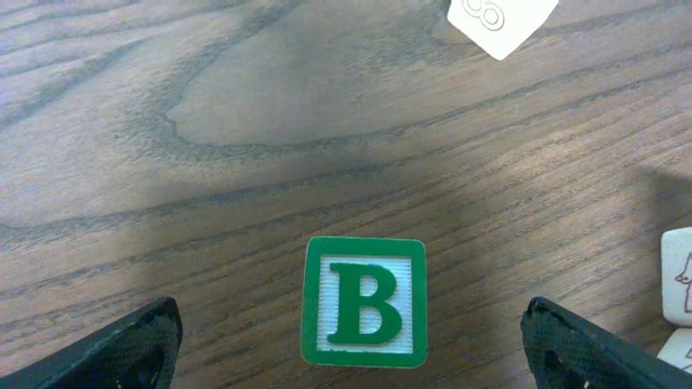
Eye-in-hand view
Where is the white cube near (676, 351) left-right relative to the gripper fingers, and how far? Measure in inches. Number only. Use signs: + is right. 3.9
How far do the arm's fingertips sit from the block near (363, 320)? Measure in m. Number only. 0.013
